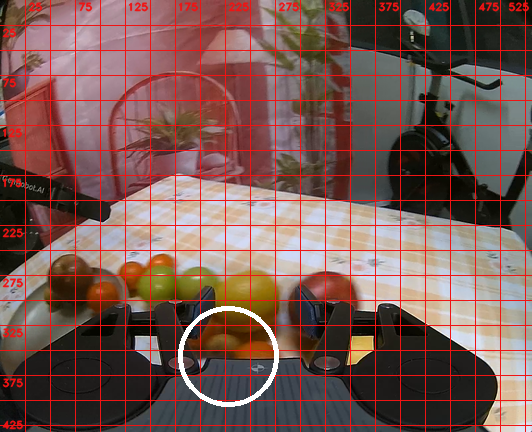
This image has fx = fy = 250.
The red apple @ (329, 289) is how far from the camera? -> 7.2 inches
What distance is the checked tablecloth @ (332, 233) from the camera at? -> 14.0 inches
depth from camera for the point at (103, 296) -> 8.9 inches
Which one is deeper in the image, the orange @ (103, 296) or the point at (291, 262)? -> The point at (291, 262)
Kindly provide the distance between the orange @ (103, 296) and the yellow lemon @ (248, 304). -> 6.3 inches
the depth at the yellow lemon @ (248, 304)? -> 7.7 inches
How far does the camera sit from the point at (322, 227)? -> 14.7 inches
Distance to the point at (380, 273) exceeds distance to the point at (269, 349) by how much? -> 3.6 inches
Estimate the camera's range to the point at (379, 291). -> 9.5 inches
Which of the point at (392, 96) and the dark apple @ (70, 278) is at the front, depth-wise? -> The dark apple @ (70, 278)
